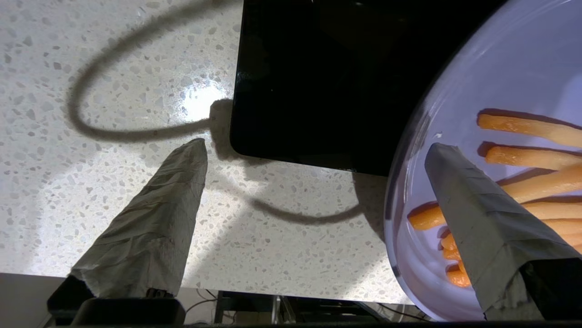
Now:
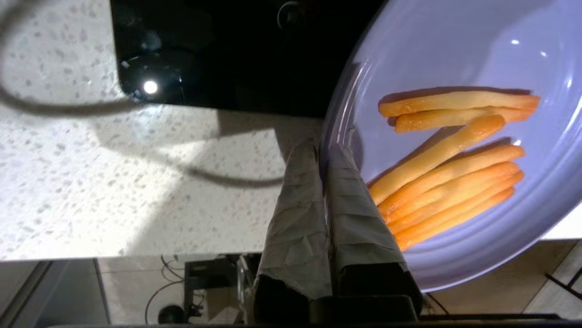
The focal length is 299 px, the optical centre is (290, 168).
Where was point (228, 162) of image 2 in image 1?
[310, 212]
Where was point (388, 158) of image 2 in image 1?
hidden
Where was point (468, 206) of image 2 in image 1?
hidden
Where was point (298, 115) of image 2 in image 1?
[385, 175]
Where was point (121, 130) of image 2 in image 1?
[221, 176]
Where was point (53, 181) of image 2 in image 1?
hidden
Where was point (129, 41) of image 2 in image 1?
[244, 103]
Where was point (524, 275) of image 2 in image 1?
out of view
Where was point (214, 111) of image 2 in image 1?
[306, 165]
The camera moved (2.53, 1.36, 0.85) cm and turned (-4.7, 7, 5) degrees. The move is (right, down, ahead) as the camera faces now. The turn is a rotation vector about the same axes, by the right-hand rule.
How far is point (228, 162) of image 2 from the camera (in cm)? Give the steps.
In image 1: (310, 212)
Lens distortion: small
With the camera's turn undone = (310, 212) rotated by (4.7, -7, -5) degrees = (276, 187)
Disparity in x = 276 − 228 = 48 px
Pixels from centre = 276 − 290 = -14 px
Depth = (focal length × move right − pixels from centre × move ahead) / disparity = (299 × 2.53 − (-14) × 0.85) / 48 = (756.47 − (-11.9)) / 48 = 768.37 / 48 = 16.0 cm
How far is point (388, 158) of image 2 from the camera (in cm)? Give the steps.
In image 1: hidden, so can't triangulate
Estimated depth ≈ 15.8 cm
